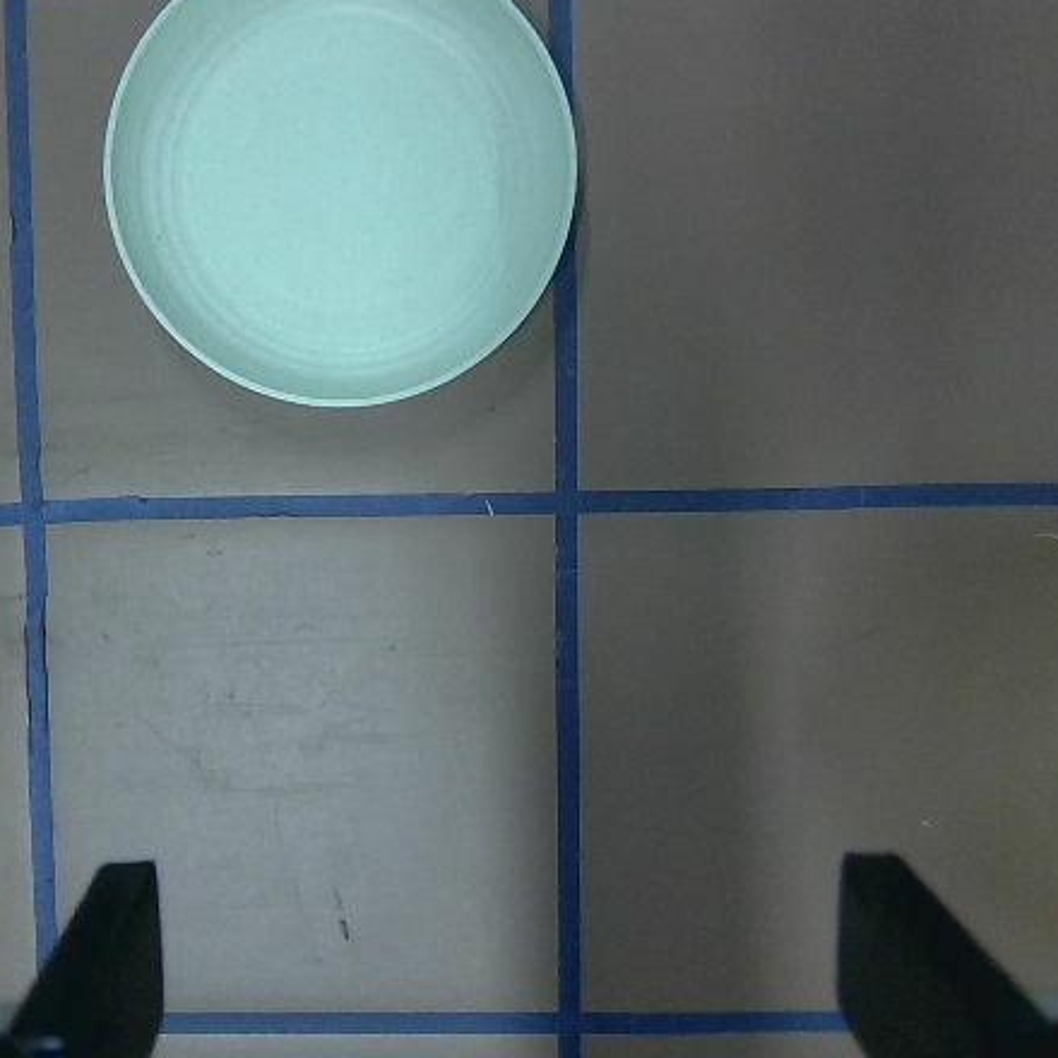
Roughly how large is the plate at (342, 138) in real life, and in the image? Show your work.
Physical size ≈ 19.9 cm
Edges: (174, 1), (508, 334)
Size in pixels = √((508 - 174)² + (334 - 1)²) = 472 px
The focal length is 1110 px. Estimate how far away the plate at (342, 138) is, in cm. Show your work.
Depth = focal length × physical size / size in pixels = 1110 × 19.9 / 472 = 46.8 cm
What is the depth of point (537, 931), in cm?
50.8
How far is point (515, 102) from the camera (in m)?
0.48
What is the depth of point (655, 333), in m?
0.49
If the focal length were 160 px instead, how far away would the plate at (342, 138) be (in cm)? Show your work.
Depth = focal length × physical size / size in pixels = 160 × 19.9 / 472 = 6.7 cm
